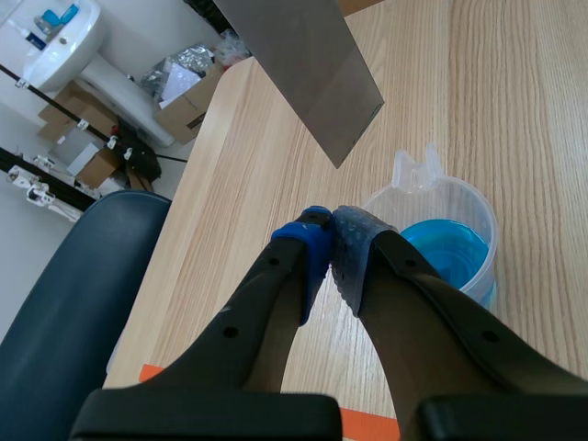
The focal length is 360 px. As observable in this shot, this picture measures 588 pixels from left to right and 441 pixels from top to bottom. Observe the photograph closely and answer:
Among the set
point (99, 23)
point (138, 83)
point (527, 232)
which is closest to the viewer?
point (527, 232)

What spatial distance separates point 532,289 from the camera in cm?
25.5

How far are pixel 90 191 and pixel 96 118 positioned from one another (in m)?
0.492

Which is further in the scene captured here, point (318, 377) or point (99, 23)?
point (99, 23)

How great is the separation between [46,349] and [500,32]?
67.4 centimetres

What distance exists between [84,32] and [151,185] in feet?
2.630

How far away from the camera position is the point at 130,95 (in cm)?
203.6

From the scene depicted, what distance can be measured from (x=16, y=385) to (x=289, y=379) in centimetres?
38.5

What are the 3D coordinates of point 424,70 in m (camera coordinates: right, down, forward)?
(0.146, -0.180, 0.411)

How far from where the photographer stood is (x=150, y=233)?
54.1cm

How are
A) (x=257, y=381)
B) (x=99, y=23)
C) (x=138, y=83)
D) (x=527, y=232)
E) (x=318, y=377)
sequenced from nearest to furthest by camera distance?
1. (x=257, y=381)
2. (x=527, y=232)
3. (x=318, y=377)
4. (x=99, y=23)
5. (x=138, y=83)

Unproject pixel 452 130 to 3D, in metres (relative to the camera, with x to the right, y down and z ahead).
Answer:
(0.153, -0.095, 0.353)

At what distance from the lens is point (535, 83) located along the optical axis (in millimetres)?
331

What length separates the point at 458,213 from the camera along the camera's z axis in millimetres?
254

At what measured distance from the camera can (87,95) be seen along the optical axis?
1968mm

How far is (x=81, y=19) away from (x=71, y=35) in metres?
0.099

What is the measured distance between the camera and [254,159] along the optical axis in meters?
0.498

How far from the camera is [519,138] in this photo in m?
0.313

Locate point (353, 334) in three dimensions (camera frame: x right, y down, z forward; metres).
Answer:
(0.048, 0.092, 0.308)

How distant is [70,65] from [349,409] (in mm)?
2075

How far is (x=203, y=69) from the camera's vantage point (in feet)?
6.580

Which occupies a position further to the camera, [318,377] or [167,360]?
[167,360]

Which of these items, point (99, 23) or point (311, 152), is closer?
point (311, 152)
